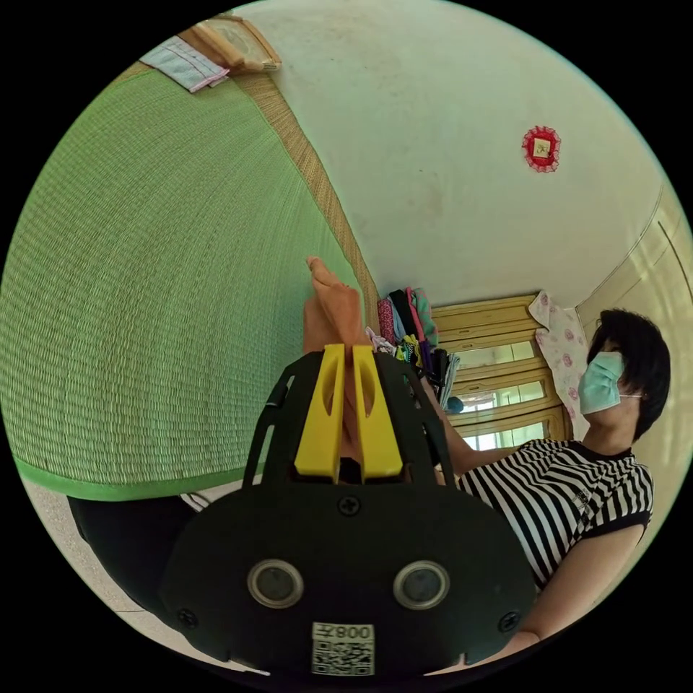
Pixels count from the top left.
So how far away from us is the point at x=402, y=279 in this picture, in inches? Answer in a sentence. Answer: Relative to the camera, the point at x=402, y=279 sits at a depth of 78.9 inches.
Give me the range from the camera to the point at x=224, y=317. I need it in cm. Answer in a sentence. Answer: The range from the camera to the point at x=224, y=317 is 33.0 centimeters.
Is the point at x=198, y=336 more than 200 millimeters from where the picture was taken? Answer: yes
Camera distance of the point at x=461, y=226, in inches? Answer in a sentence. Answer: The point at x=461, y=226 lies at roughly 50.9 inches from the camera.
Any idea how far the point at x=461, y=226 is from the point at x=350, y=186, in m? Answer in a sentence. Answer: The straight-line distance between the point at x=461, y=226 and the point at x=350, y=186 is 0.932 meters.
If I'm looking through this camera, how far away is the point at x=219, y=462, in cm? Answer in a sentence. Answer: In this image, the depth of the point at x=219, y=462 is roughly 25.8 centimeters.
